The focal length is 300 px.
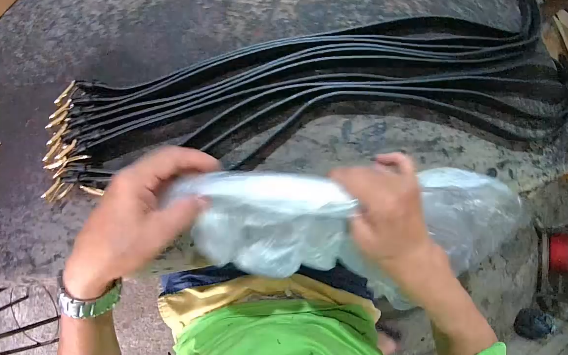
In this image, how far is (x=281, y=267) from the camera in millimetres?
297

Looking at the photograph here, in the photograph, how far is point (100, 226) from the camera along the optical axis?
0.626 feet

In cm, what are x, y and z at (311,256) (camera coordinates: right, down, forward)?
(2.9, 8.0, 30.0)

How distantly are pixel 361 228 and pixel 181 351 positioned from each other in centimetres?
35.0

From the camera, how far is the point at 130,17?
360 millimetres

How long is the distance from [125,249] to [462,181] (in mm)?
359

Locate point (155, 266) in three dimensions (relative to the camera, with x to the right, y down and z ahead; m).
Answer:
(-0.158, 0.110, 0.338)

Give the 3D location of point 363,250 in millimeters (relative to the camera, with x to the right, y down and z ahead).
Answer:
(78, 69, 279)

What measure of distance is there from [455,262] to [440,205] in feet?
0.278

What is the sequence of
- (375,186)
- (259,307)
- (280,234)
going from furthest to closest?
(259,307) → (280,234) → (375,186)

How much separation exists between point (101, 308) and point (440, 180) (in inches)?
14.80

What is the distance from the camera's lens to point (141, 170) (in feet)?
0.703

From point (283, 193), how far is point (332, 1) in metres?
0.299

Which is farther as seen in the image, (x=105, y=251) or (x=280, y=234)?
(x=280, y=234)

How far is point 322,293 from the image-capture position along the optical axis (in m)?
0.437

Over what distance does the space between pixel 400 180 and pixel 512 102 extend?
30.9cm

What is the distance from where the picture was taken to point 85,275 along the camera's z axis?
0.600 ft

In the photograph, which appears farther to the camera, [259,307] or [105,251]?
[259,307]

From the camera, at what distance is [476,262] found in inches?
13.69

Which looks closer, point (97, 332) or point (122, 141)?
point (97, 332)

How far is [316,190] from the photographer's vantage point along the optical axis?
0.278 metres

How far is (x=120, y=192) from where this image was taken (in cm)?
20.0

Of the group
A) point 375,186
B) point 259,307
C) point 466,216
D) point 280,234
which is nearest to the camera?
point 375,186
